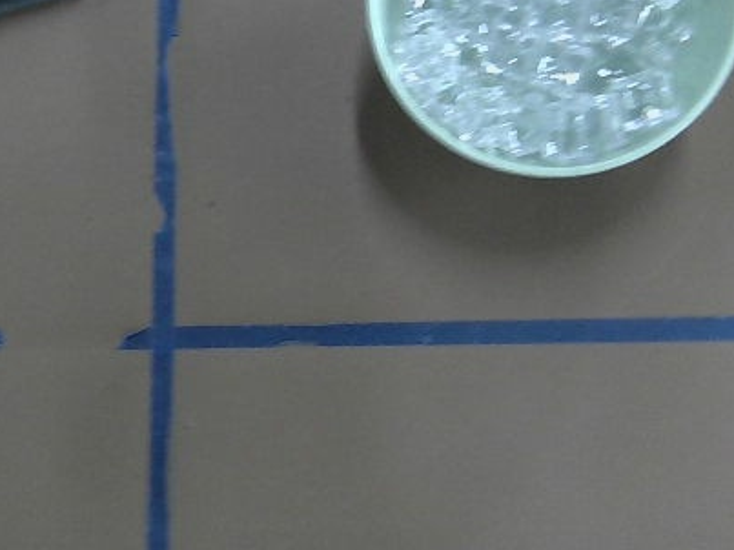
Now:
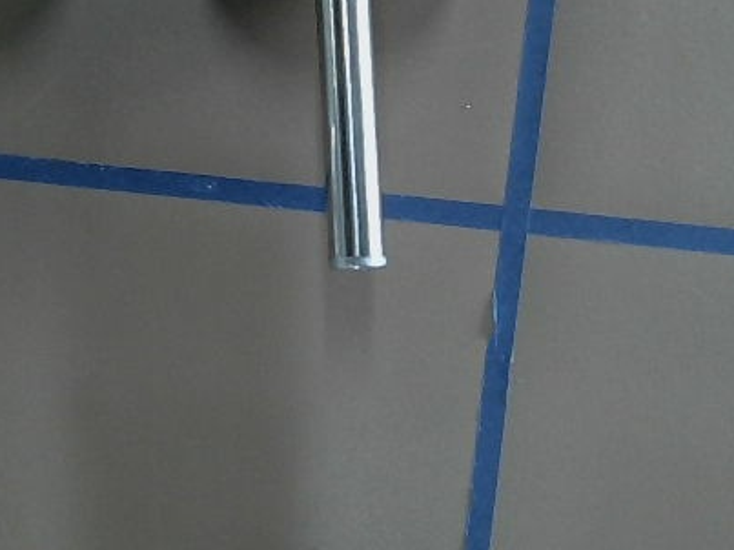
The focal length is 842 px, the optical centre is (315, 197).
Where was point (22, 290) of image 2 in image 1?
[677, 449]
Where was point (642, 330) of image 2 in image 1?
out of view
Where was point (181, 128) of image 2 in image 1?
out of view
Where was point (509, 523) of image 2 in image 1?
out of view
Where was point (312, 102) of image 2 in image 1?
out of view
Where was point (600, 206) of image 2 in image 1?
out of view
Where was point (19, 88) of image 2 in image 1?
[646, 253]
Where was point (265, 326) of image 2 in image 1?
out of view
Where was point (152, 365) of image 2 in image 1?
out of view
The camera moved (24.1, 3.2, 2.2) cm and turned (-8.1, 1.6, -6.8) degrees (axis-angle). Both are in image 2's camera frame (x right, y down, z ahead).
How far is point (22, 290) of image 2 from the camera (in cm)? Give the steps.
Same point in image 1: (677, 449)
Lens distortion: small
Without the rotation = (677, 449) rotated by (8.1, -1.6, 6.8) degrees = (614, 359)
Disparity in x = 614 − 22 = 592 px
Pixels from centre = 614 − 315 = 299 px
Depth = (focal length × move right − pixels from centre × move ahead) ÷ disparity = (842 × 24.1 − 299 × 2.2) ÷ 592 = (20292.2 − 657.8) ÷ 592 = 19634.4 ÷ 592 = 33.2 cm
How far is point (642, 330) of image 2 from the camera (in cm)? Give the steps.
Same point in image 1: out of view, so can't triangulate
Estimated depth ≈ 31.9 cm
